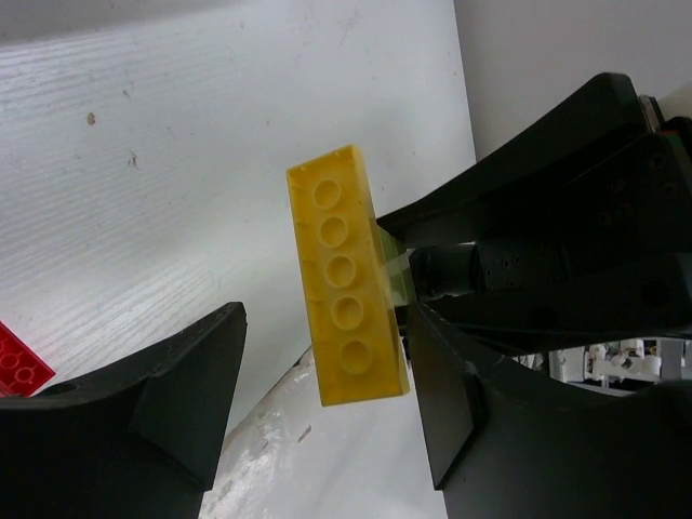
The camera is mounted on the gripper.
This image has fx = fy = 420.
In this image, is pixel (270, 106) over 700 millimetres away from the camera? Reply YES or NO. NO
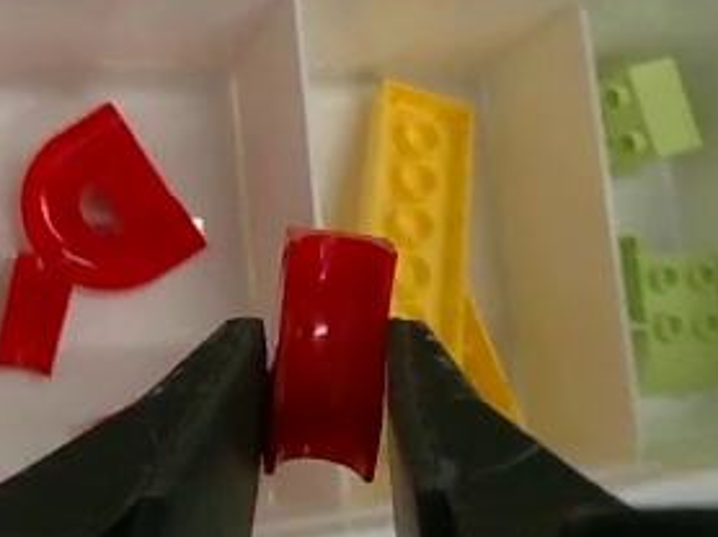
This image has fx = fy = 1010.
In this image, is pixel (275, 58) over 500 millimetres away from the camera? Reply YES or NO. NO
